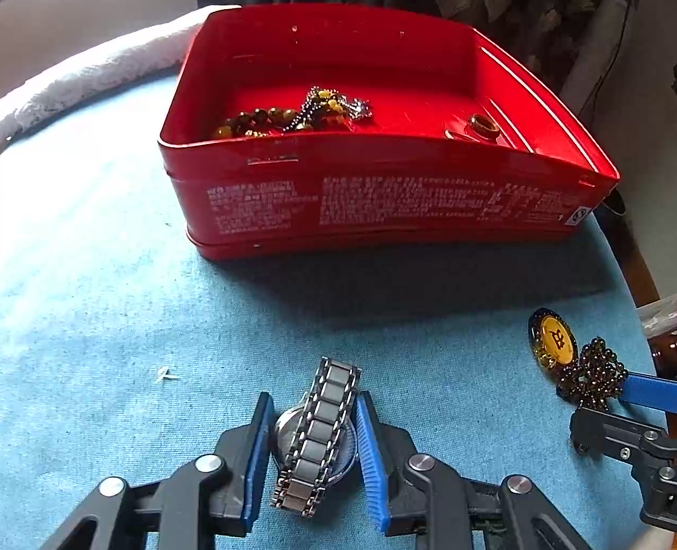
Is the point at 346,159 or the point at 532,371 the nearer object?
the point at 346,159

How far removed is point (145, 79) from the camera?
25.0 cm

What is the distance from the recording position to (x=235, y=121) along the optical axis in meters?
0.195

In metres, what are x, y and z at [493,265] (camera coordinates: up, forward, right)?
(0.007, 0.170, 0.087)

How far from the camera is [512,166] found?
4.96 inches

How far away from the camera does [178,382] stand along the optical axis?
0.119 m

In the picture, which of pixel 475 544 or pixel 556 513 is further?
pixel 475 544

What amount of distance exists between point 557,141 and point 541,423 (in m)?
0.196

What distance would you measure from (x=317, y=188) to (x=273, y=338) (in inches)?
2.51

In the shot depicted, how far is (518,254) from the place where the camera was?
178mm

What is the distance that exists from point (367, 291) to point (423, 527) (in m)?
0.106

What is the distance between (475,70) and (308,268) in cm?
27.9

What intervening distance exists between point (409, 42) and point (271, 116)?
0.177m

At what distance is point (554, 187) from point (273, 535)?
0.670 ft

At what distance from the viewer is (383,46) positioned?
264mm

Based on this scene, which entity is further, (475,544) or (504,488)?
(475,544)

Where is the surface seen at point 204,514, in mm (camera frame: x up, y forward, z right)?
(-52, 53, -29)

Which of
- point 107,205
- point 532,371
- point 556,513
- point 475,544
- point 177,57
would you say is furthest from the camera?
point 177,57

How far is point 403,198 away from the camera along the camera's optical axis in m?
0.136

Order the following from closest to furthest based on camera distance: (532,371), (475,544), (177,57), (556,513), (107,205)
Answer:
(556,513), (475,544), (532,371), (107,205), (177,57)

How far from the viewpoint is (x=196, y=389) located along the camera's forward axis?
0.119 metres

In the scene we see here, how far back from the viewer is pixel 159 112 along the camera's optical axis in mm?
215

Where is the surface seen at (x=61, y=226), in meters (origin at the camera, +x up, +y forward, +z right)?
(0.038, 0.152, -0.172)
